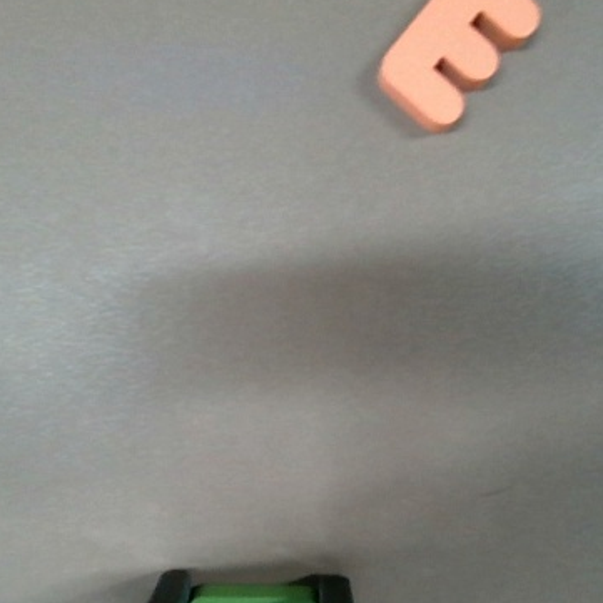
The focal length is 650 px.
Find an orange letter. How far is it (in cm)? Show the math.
Position in the image: (443, 57)
Endpoints: (419, 12), (492, 75)
Apparent span = √((492 - 419)² + (75 - 12)²) = 96 px
True span ≈ 2.0 cm
Depth = focal length × true span / apparent span = 650 × 2.0 / 96 = 13.5 cm
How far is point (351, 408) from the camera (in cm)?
15.3
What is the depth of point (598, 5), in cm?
14.2
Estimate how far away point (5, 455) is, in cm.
15.5
